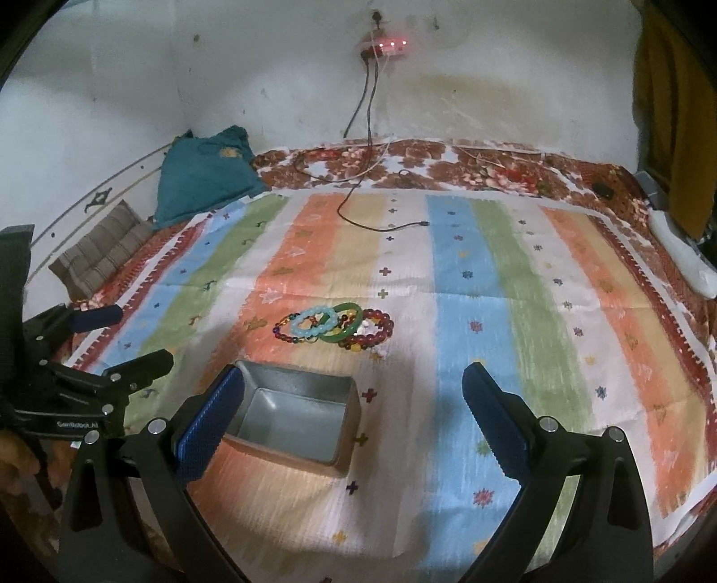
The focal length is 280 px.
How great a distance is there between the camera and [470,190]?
71.3cm

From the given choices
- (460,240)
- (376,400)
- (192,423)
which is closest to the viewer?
(192,423)

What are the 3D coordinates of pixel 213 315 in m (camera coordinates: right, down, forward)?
(-0.248, 0.037, 0.428)

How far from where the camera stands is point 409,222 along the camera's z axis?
1.938 feet

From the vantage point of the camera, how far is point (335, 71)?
0.780 metres

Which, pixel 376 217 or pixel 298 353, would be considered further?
pixel 376 217

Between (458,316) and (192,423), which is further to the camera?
(458,316)

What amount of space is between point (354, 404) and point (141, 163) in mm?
1215

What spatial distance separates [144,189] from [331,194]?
0.810 m

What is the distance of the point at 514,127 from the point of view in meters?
0.775

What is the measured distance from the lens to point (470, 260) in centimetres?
47.7

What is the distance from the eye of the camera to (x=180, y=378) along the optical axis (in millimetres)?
331

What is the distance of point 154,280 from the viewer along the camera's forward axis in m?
0.533

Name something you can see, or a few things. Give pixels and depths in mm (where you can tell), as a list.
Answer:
- smooth green bangle [343,325]
- striped cloth [516,292]: 405 mm

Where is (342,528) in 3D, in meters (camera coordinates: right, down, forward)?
(-0.014, 0.223, 0.191)

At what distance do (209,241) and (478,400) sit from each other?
0.713 m

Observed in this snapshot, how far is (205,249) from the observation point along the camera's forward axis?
1.985 ft

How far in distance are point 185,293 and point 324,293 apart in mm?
296
